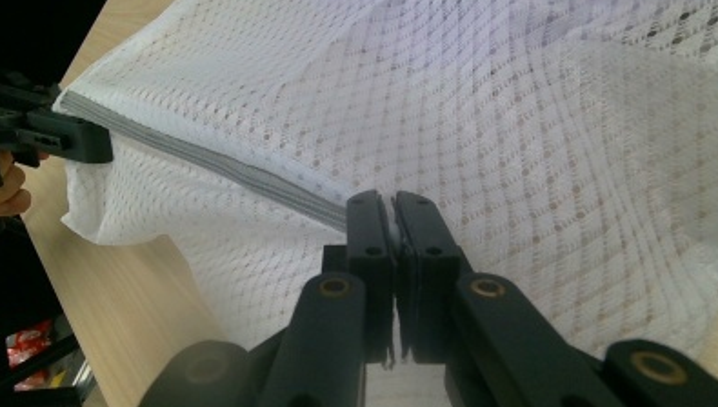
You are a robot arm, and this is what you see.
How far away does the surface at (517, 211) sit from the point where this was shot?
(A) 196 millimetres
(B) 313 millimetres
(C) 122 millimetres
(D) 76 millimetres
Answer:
C
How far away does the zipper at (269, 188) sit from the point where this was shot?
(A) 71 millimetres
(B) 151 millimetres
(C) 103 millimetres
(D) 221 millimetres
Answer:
B
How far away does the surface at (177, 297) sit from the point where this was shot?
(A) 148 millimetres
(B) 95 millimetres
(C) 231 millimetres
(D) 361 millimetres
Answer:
C
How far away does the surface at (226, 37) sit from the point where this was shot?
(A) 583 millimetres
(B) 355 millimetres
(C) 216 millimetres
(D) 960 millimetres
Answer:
C
